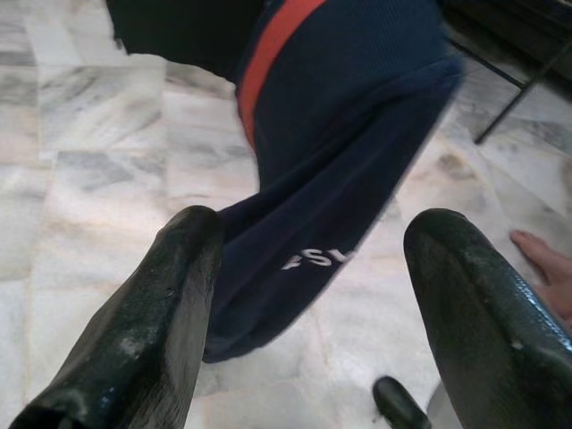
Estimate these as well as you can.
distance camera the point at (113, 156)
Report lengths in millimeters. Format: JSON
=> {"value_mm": 904}
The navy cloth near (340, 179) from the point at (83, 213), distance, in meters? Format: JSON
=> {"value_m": 0.834}
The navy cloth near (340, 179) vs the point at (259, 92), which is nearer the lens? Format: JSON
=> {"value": "navy cloth near (340, 179)"}
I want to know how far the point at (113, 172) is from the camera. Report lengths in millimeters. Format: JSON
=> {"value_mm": 884}
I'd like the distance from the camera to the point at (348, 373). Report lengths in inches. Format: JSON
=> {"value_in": 29.2}
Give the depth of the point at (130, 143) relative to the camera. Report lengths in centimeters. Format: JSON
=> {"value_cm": 92.9}
